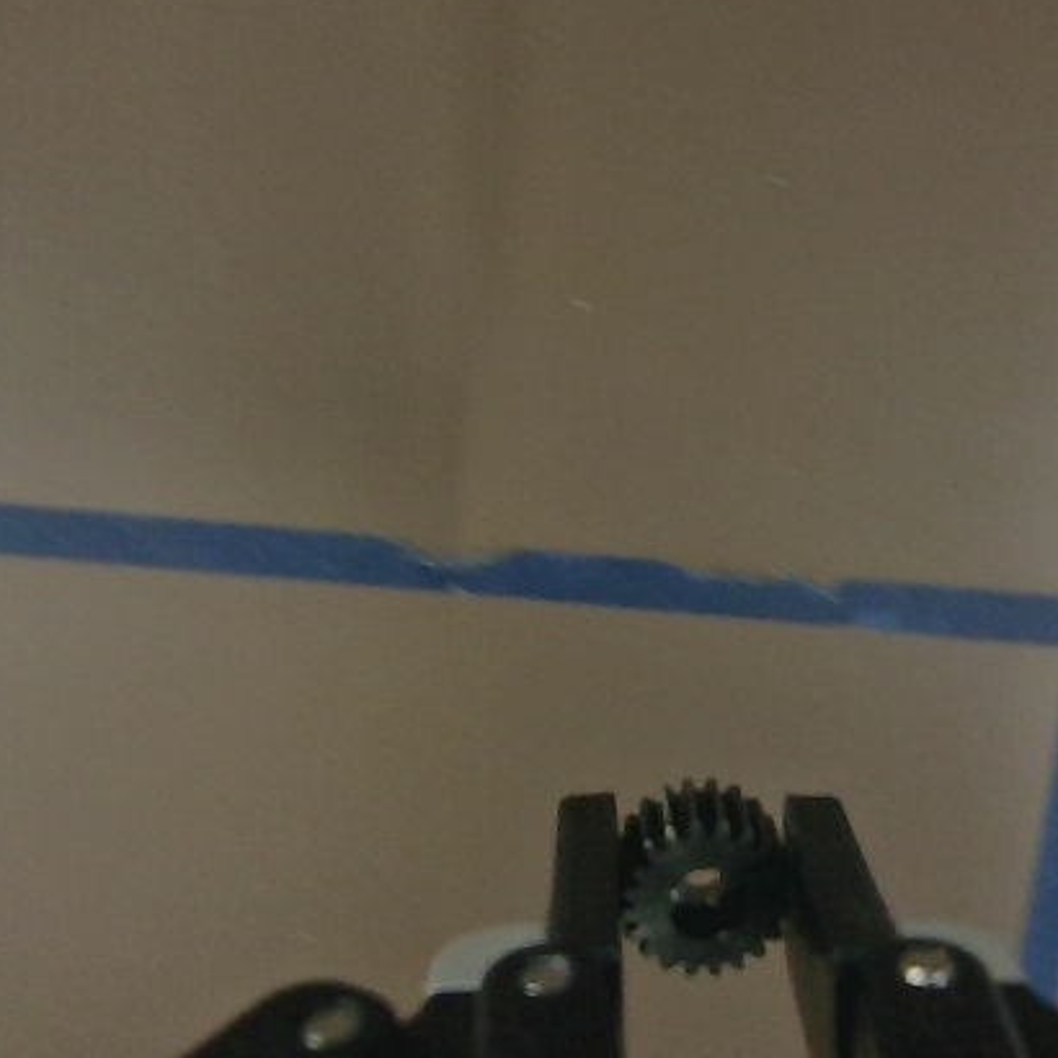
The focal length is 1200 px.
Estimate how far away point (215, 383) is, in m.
0.22
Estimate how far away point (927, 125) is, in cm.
20.9
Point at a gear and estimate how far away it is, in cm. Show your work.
Position in the image: (700, 850)
Opposite edges: (703, 785), (703, 966)
Size in the image = 966 - 785 = 181 px
Physical size ≈ 2.2 cm
Depth = focal length × physical size / size in the image = 1200 × 2.2 / 181 = 14.6 cm
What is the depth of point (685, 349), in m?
0.22
